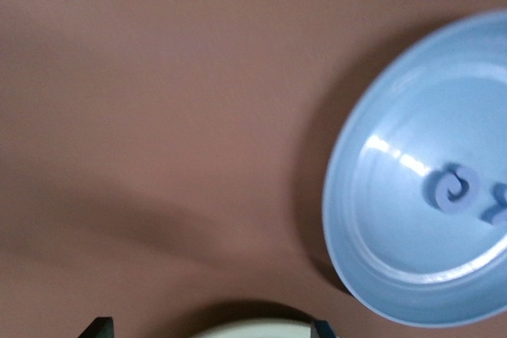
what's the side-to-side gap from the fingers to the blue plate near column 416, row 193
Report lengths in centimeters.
Right by 12.9 cm.
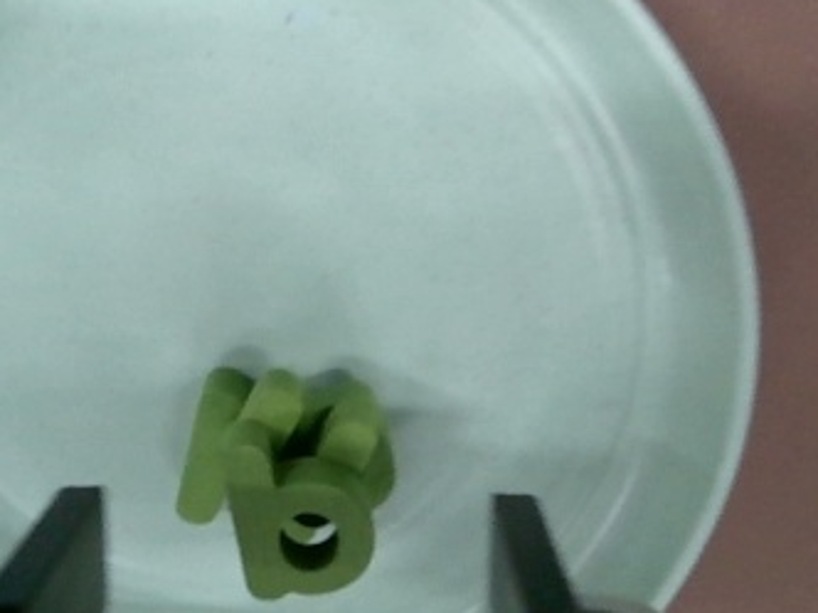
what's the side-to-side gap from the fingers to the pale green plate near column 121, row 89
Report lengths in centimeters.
Left by 3.3 cm.
